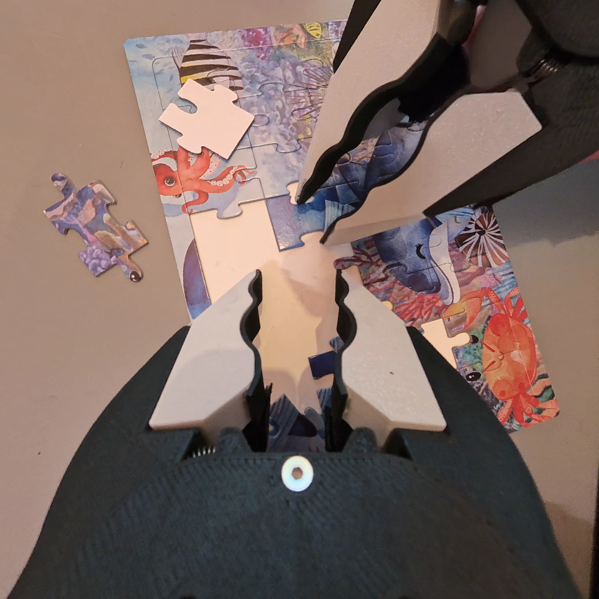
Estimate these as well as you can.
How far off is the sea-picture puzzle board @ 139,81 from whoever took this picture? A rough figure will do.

The sea-picture puzzle board @ 139,81 sits about 6 inches away.

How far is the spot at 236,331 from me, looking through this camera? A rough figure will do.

Depth: 4 inches.

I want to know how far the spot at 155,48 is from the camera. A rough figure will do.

The depth is 6 inches.

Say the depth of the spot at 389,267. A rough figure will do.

I'd say 6 inches.

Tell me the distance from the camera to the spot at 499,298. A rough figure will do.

Close to 7 inches.

